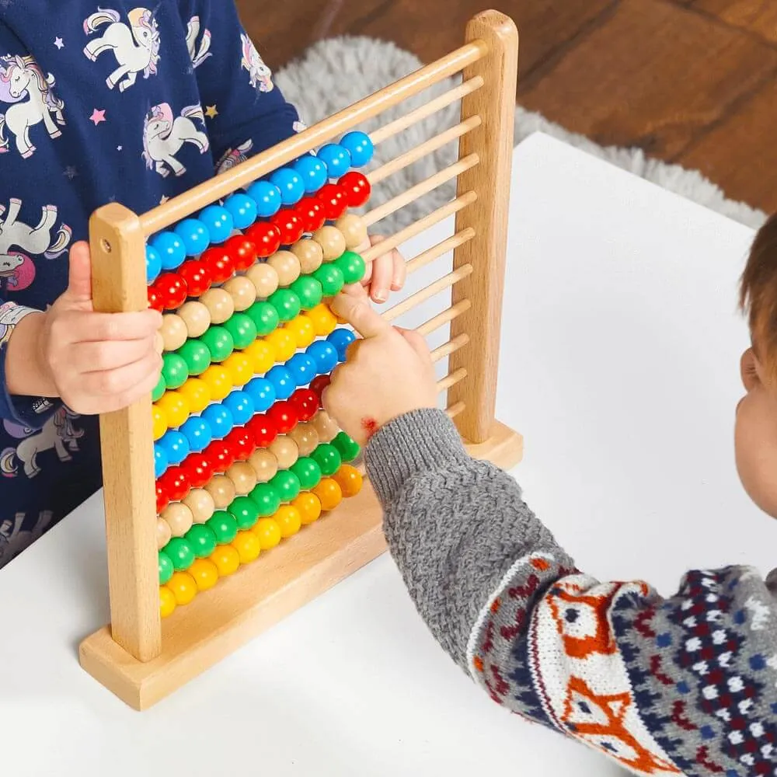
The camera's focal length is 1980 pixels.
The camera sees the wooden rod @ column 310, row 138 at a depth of 105.1 cm.
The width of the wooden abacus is 27.3 cm.
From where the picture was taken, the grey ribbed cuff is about 110.3 cm away.
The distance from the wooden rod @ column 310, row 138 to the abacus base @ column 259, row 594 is 27.2 cm.
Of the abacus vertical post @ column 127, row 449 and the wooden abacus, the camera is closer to the abacus vertical post.
